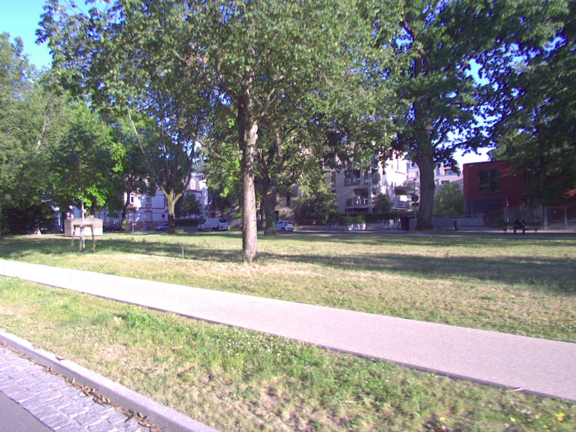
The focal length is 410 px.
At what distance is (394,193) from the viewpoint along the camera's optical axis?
69273mm

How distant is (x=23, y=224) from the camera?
47584 millimetres

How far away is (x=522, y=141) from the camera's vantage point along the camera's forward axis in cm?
4809

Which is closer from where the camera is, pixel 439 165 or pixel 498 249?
pixel 498 249

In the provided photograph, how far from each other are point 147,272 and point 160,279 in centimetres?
106

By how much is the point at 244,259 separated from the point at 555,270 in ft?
25.3

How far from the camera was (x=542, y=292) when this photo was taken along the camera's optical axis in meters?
6.21

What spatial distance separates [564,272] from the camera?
8.68 metres

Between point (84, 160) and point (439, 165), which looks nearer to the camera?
point (84, 160)

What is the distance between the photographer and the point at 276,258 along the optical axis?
12653 mm

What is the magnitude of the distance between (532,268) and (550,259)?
2411 millimetres

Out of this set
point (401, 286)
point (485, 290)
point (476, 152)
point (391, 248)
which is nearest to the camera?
point (485, 290)

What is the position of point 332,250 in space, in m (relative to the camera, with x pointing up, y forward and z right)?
(-1.29, 15.96, 1.69)

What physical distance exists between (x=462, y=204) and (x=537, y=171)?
59.5 feet

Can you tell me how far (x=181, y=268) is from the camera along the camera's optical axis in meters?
10.5

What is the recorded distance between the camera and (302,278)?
27.3 feet

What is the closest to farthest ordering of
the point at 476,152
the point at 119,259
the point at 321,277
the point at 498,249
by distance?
the point at 321,277, the point at 119,259, the point at 498,249, the point at 476,152

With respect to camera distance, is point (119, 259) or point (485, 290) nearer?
point (485, 290)

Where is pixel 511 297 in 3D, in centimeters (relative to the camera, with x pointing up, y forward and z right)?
(-115, 611, 321)

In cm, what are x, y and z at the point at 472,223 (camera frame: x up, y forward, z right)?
(-99, 5281, 2297)

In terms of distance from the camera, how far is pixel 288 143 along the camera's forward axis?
38.4ft

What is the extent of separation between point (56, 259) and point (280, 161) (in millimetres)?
8924

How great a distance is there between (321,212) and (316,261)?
42801 mm
